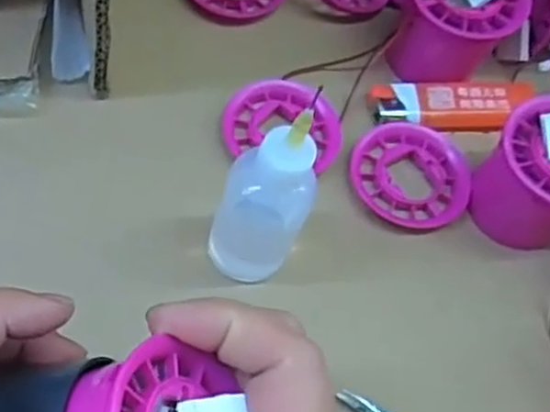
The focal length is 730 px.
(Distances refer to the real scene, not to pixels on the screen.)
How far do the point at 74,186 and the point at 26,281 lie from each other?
0.056 m

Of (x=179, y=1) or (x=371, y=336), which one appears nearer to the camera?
(x=371, y=336)

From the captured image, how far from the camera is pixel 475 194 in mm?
367

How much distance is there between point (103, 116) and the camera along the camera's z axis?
0.359m

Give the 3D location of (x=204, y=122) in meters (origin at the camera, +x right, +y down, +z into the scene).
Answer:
(-0.037, -0.043, 0.373)

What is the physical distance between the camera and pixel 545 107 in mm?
340

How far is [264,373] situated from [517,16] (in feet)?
0.811

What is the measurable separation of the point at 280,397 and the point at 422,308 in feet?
0.503

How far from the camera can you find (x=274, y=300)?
324 mm

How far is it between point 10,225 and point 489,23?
0.244m

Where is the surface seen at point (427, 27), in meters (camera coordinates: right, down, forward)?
(0.071, -0.086, 0.375)

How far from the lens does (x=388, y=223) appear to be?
358mm

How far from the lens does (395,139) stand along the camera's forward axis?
0.374 metres

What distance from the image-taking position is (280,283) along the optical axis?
32.8 cm

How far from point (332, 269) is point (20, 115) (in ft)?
0.540

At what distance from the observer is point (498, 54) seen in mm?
418

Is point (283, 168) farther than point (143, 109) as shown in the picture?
No

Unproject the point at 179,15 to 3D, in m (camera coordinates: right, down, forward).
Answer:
(-0.054, -0.106, 0.405)

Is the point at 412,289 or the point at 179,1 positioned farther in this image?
the point at 179,1

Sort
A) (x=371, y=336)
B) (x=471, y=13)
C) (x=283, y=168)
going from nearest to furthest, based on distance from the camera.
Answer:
(x=283, y=168) < (x=371, y=336) < (x=471, y=13)

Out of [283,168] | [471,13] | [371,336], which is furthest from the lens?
[471,13]

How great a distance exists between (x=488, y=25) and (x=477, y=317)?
0.451 ft

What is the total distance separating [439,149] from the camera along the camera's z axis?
375mm
